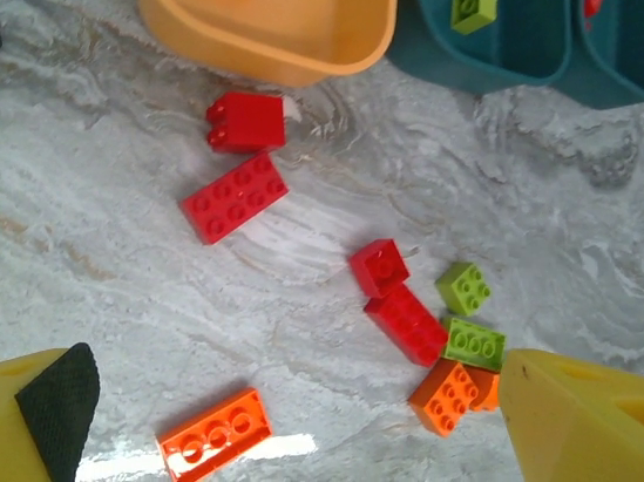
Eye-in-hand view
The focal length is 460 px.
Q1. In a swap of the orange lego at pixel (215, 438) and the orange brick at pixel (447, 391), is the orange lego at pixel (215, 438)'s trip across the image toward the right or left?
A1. right

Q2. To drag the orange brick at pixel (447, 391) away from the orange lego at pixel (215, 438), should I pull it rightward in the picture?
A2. yes

